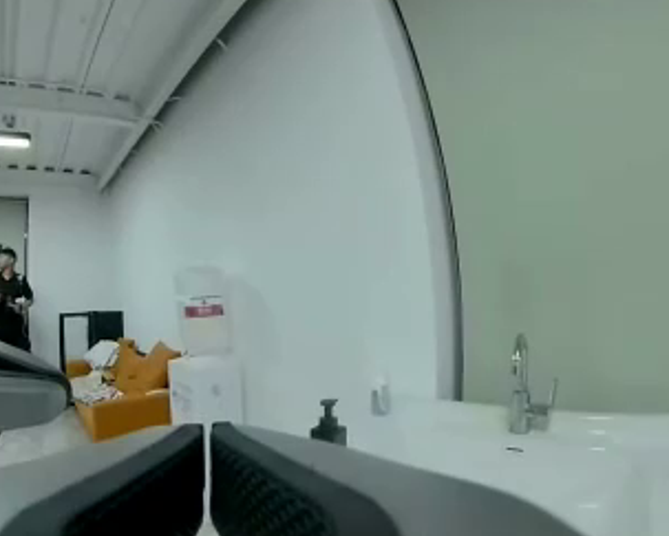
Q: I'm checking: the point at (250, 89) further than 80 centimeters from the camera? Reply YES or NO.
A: YES
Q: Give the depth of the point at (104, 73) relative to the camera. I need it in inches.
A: Around 73.0 inches
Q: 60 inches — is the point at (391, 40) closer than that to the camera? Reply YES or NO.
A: YES
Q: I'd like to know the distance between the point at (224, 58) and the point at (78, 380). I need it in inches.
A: Around 117.1 inches
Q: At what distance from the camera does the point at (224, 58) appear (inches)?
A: Around 69.9 inches
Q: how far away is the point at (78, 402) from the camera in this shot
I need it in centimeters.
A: Around 205.9 centimeters
